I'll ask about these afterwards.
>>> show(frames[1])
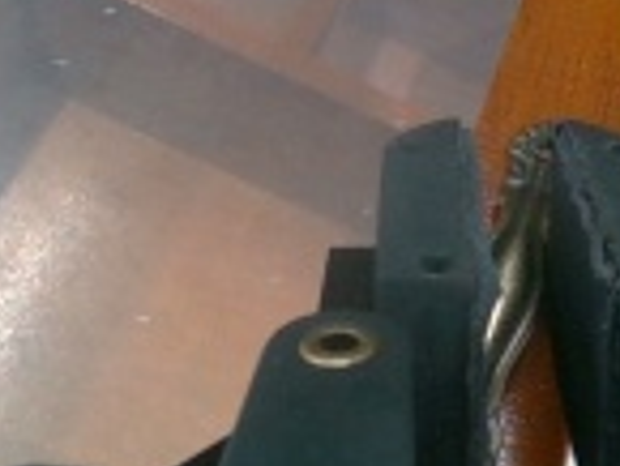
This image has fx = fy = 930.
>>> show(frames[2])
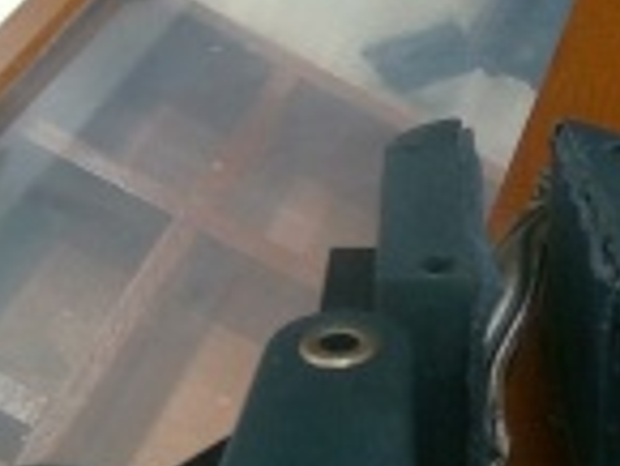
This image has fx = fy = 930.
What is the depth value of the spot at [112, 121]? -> 251 millimetres
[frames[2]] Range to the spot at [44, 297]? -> 222 millimetres
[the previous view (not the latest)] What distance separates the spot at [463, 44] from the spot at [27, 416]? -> 101 millimetres
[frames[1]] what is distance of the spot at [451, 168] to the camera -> 97 millimetres
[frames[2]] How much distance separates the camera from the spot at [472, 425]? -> 83 millimetres
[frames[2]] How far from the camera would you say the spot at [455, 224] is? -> 87 millimetres
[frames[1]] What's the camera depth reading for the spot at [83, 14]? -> 181 millimetres
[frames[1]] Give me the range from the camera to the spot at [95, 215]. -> 157 millimetres
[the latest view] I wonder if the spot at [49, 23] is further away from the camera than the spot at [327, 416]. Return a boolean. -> true
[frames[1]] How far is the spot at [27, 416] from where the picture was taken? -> 129 millimetres
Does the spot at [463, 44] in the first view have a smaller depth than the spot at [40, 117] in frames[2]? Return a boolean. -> true
